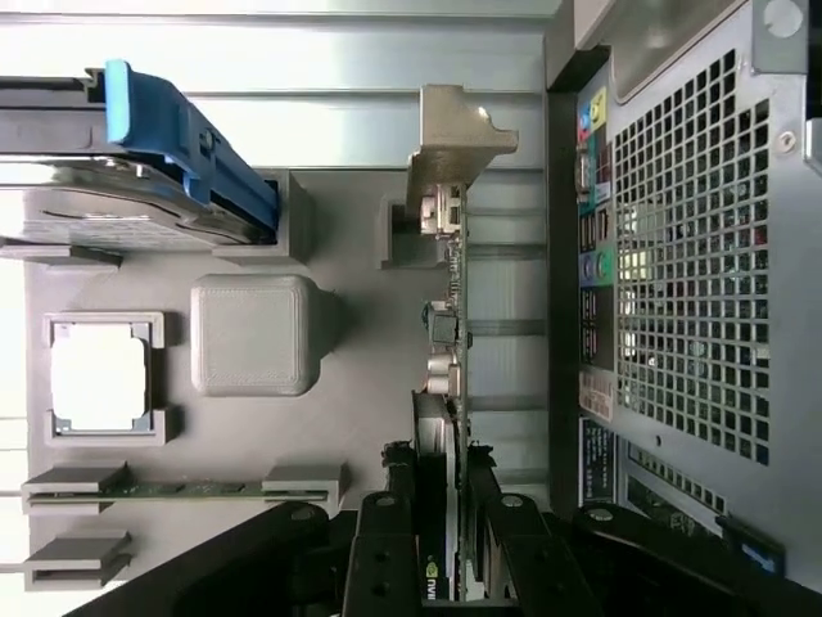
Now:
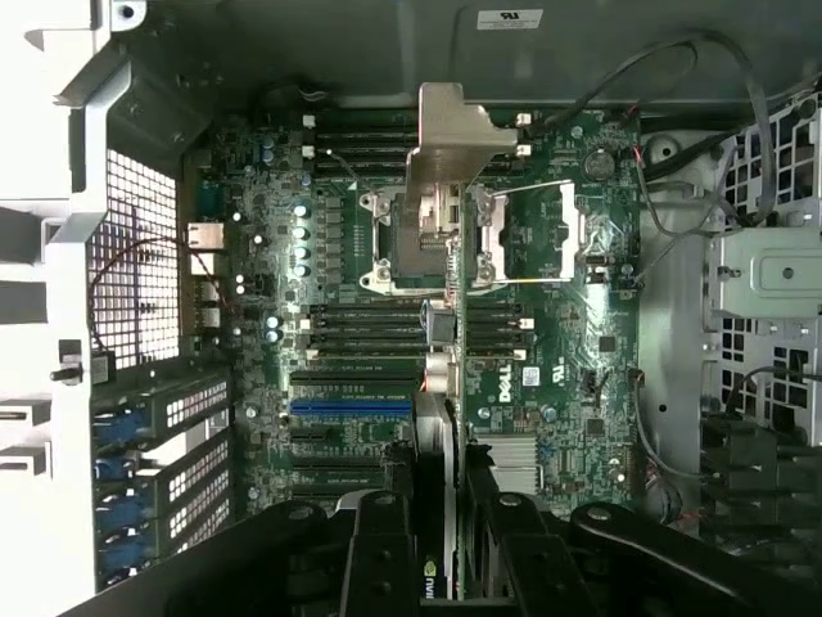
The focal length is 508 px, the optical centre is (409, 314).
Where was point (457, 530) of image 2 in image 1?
moved
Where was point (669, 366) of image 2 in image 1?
out of view
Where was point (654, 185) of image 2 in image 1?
out of view
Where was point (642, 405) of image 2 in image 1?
out of view
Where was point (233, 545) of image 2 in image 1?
on the gripper
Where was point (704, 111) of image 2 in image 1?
out of view
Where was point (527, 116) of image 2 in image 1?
out of view
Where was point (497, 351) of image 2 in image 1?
out of view
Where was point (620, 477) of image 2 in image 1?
out of view
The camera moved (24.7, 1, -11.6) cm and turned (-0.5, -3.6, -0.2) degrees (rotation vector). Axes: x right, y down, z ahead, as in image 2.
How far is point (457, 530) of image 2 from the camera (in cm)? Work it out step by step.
Same point in image 1: it moved, so can't triangulate
Depth by eye ≈ 13.3 cm
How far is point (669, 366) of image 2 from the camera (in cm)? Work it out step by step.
Same point in image 1: out of view, so can't triangulate
Depth by eye ≈ 36.4 cm
